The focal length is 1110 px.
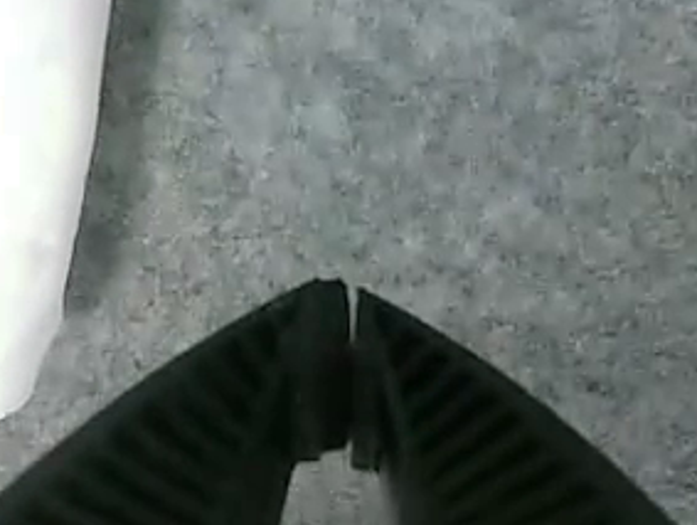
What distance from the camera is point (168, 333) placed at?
0.230 metres

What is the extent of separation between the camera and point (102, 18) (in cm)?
19.8

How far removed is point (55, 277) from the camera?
21.9cm

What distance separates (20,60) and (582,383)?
12.6 centimetres

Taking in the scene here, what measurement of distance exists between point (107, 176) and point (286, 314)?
9.6 cm

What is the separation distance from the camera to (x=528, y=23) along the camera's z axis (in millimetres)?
192

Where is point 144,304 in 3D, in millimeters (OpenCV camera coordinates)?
(-41, 8, 227)

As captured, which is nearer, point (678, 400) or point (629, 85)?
point (629, 85)

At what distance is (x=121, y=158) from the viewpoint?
211 millimetres

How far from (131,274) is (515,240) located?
0.249 feet

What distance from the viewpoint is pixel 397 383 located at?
11.8cm

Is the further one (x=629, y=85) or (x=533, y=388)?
(x=533, y=388)

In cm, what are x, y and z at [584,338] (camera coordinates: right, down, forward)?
(4.8, 1.5, 22.4)

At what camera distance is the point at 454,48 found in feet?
0.641

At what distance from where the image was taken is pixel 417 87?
0.200 meters

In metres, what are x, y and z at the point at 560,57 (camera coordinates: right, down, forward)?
(0.038, -0.036, 0.195)

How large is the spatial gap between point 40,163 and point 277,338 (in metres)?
0.103

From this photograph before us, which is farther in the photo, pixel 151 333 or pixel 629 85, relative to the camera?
pixel 151 333

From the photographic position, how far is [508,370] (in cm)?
22.9

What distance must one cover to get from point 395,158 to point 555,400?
64mm

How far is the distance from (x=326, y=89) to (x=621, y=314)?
0.245 feet
